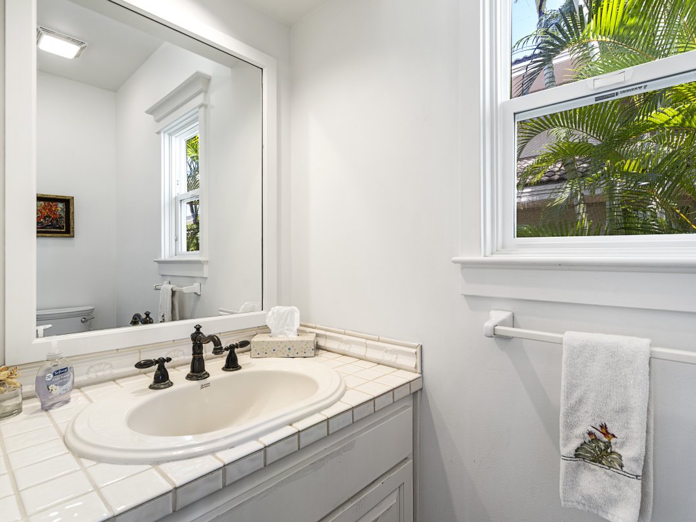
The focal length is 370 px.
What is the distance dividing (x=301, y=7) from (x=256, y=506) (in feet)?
5.87

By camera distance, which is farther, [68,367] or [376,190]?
[376,190]

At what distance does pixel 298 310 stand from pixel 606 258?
1143 millimetres

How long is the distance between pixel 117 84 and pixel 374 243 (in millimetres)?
1004

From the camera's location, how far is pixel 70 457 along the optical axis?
0.76 m

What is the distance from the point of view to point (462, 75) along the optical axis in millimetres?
1105

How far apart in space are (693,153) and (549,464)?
34.0 inches

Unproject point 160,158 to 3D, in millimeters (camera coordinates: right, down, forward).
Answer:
(-667, -368, 1349)

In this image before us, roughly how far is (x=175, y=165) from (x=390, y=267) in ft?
2.87

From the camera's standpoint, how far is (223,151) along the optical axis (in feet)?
4.95

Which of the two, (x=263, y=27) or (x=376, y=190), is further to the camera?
(x=263, y=27)

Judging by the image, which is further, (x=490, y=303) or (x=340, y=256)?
(x=340, y=256)

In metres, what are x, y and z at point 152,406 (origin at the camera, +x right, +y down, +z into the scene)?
(-0.54, 0.40, 1.05)

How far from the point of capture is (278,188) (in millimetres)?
1669

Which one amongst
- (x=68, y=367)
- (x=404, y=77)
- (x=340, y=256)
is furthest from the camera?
(x=340, y=256)

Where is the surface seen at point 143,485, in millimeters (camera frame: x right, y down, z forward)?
(-360, 396, 666)

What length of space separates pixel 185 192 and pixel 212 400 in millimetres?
754

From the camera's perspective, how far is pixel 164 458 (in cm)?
74

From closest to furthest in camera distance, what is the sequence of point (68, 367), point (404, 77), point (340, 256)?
point (68, 367) → point (404, 77) → point (340, 256)

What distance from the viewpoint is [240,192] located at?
156 cm

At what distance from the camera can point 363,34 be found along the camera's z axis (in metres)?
1.41

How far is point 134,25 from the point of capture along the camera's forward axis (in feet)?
4.17

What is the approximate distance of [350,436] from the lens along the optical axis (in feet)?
3.24
